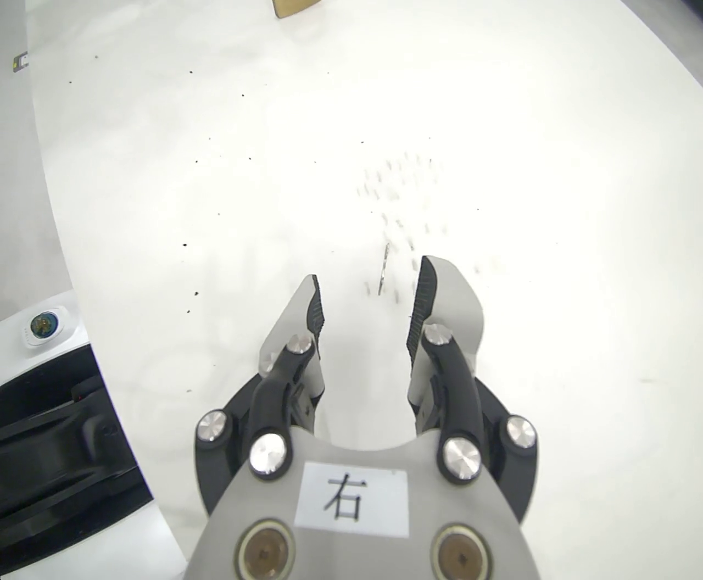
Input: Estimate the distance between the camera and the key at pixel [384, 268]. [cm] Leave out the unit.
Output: 16.8
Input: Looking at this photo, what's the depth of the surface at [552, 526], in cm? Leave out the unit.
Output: 13.9
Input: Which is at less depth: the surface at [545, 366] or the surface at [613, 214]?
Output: surface at [545, 366]
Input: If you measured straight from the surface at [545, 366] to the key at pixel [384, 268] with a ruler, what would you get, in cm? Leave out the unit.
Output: 11.5
